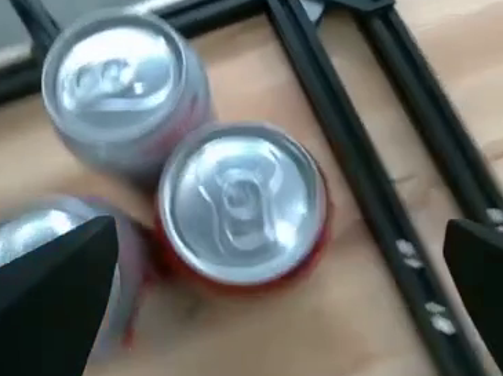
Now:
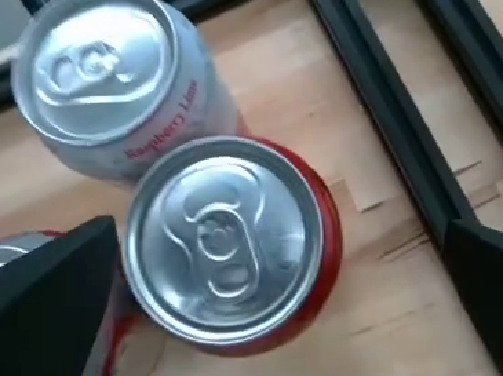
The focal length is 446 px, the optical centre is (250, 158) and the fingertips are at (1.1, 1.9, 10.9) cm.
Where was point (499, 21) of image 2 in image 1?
[430, 58]
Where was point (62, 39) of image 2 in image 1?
[81, 54]
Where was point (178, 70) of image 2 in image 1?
[185, 85]
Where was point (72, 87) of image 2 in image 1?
[93, 94]
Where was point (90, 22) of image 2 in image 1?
[106, 41]
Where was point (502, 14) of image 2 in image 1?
[432, 53]
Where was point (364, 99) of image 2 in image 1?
[321, 119]
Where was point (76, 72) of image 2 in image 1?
[97, 82]
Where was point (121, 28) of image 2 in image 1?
[136, 48]
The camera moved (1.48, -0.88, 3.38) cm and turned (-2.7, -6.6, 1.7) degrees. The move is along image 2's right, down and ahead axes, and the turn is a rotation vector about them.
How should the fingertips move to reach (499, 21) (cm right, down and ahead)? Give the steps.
Same point in image 1: (430, 58)
Lens distortion: small
With the camera's turn undone = (430, 58) rotated by (2.7, 6.6, -1.7) degrees = (492, 23)
Parallax in x = 492 - 499 = -7 px, too small to triangulate
Depth ≈ 23.4 cm
Right of the camera ≈ 13.2 cm
Down from the camera ≈ -7.3 cm
From the fingertips = (right, down, depth) - fingertips = (13.2, -7.3, 23.4) - (1.1, 1.9, 10.9) = (12.1, -9.2, 12.5) cm
Between the fingers? no
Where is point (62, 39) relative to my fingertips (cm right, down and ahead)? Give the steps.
Same point in image 1: (81, 54)
Lens distortion: small
With the camera's turn undone = (81, 54) rotated by (2.7, 6.6, -1.7) degrees = (133, 40)
Parallax in x = 133 - 62 = 71 px
Pixels from centre = 133 - 250 = -117 px
Depth = (focal length * move right - pixels from centre * move ahead) / parallax = (446 * 1.48 - (-117) * 3.38) / 71 = (660.08 - (-395.46)) / 71 = 1055.54 / 71 = 14.9 cm
Right of the camera = (x - centre x) * depth / focal length = (62 - 250) * 14.9 / 446 = -6.3 cm
Down from the camera = (y - centre y) * depth / focal length = (39 - 158) * 14.9 / 446 = -4.0 cm
From the fingertips = (right, down, depth) - fingertips = (-6.3, -4.0, 14.9) - (1.1, 1.9, 10.9) = (-7.4, -5.9, 4.0) cm
Between the fingers? no
